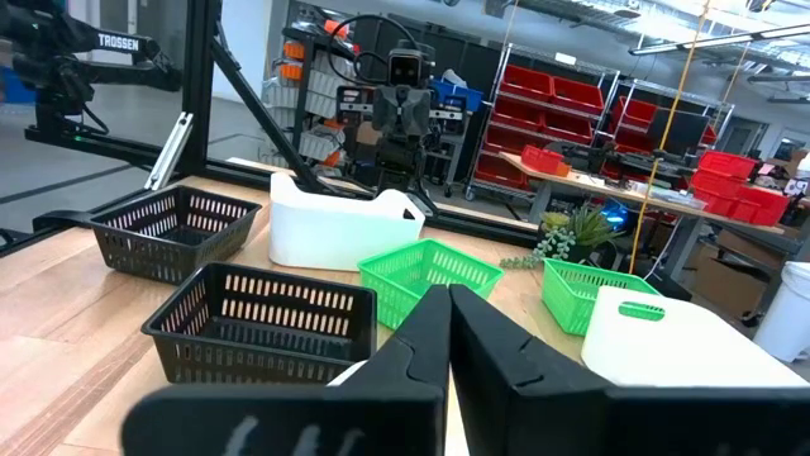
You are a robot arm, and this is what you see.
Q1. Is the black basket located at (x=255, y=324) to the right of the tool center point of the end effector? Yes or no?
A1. No.

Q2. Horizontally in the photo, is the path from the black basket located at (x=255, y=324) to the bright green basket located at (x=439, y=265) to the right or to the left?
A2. Right.

